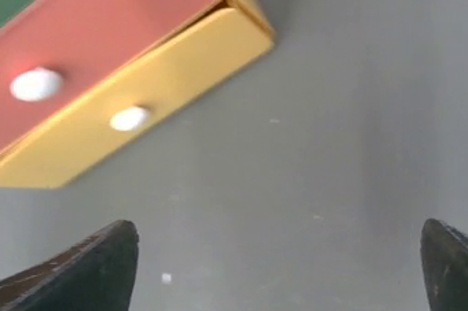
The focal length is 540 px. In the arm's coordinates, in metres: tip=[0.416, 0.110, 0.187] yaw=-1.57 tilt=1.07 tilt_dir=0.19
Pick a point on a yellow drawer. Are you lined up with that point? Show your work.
Yellow drawer: pixel (226, 40)
Going straight down, the gripper lands at: (374, 242)
Offset right in the image ≈ -0.071 m
Offset up in the image ≈ 0.108 m
Image right, in the arm's axes = (cos(yaw), sin(yaw)) = (cos(-1.57), sin(-1.57)) = (0.001, -1.000)
Image up, in the arm's axes = (-sin(yaw), cos(yaw)) = (1.000, 0.001)
Move = offset right * image right + offset up * image up = -0.071 * (0.001, -1.000) + 0.108 * (1.000, 0.001) = (0.108, 0.071) m
New position = tip + move = (0.416, 0.110) + (0.108, 0.071) = (0.524, 0.181) m
Distance to move = sqrt(0.108^2 + 0.071^2) = 0.129 m
Lined up (within 0.02 m)? 0.129 >= 0.02, so no
